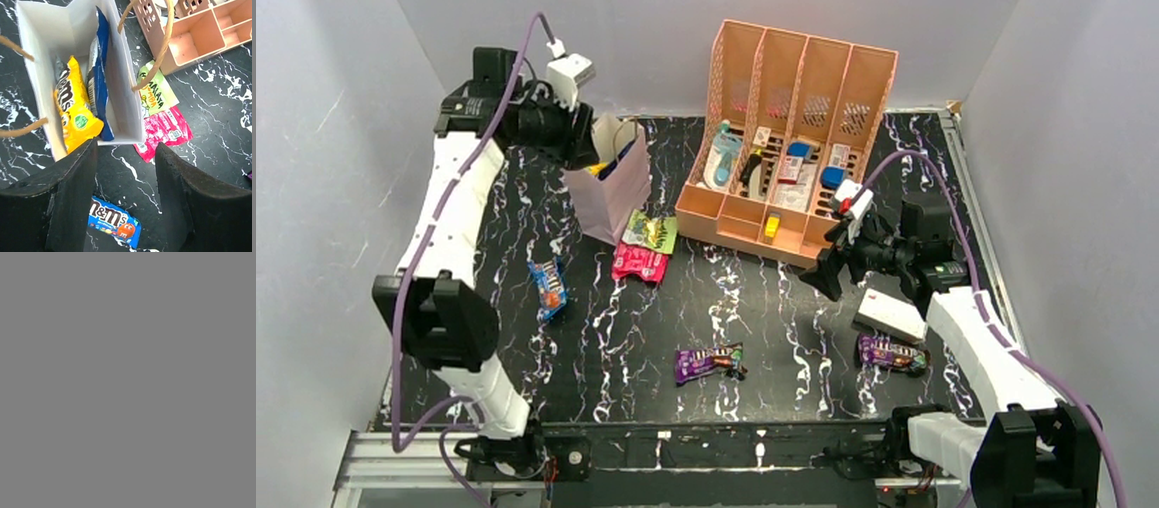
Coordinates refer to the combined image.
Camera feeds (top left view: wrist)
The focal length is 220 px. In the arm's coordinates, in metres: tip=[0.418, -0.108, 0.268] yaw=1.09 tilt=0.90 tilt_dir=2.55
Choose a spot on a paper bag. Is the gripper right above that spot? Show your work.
Paper bag: pixel (123, 88)
Going straight down, the gripper lands at: (116, 138)
Offset right in the picture ≈ 0.008 m
Offset up in the picture ≈ 0.050 m
Picture right, in the arm's axes = (cos(yaw), sin(yaw)) = (cos(1.09), sin(1.09)) = (0.462, 0.887)
Picture up, in the arm's axes = (-sin(yaw), cos(yaw)) = (-0.887, 0.462)
Move = offset right · picture right + offset up · picture up = 0.008 · (0.462, 0.887) + 0.050 · (-0.887, 0.462) = (-0.041, 0.030) m
Target = tip + move = (0.418, -0.108) + (-0.041, 0.030) = (0.377, -0.078) m
Length of the move = √((-0.041)² + 0.030²) = 0.051 m
Lined up (within 0.02 m)? 0.051 ≥ 0.02, so no
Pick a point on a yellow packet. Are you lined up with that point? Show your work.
Yellow packet: pixel (76, 107)
Going straight down, the gripper lands at: (116, 138)
Offset right in the picture ≈ -0.040 m
Offset up in the picture ≈ 0.031 m
Picture right, in the arm's axes = (cos(yaw), sin(yaw)) = (cos(1.09), sin(1.09)) = (0.462, 0.887)
Picture up, in the arm's axes = (-sin(yaw), cos(yaw)) = (-0.887, 0.462)
Move = offset right · picture right + offset up · picture up = -0.040 · (0.462, 0.887) + 0.031 · (-0.887, 0.462) = (-0.046, -0.021) m
Target = tip + move = (0.418, -0.108) + (-0.046, -0.021) = (0.372, -0.129) m
Length of the move = √((-0.046)² + (-0.021)²) = 0.051 m
Lined up (within 0.02 m)? 0.051 ≥ 0.02, so no
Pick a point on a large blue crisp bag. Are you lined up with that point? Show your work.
Large blue crisp bag: pixel (99, 76)
Going straight down, the gripper lands at: (116, 138)
Offset right in the picture ≈ -0.016 m
Offset up in the picture ≈ 0.061 m
Picture right, in the arm's axes = (cos(yaw), sin(yaw)) = (cos(1.09), sin(1.09)) = (0.462, 0.887)
Picture up, in the arm's axes = (-sin(yaw), cos(yaw)) = (-0.887, 0.462)
Move = offset right · picture right + offset up · picture up = -0.016 · (0.462, 0.887) + 0.061 · (-0.887, 0.462) = (-0.061, 0.014) m
Target = tip + move = (0.418, -0.108) + (-0.061, 0.014) = (0.357, -0.094) m
Length of the move = √((-0.061)² + 0.014²) = 0.063 m
Lined up (within 0.02 m)? 0.063 ≥ 0.02, so no
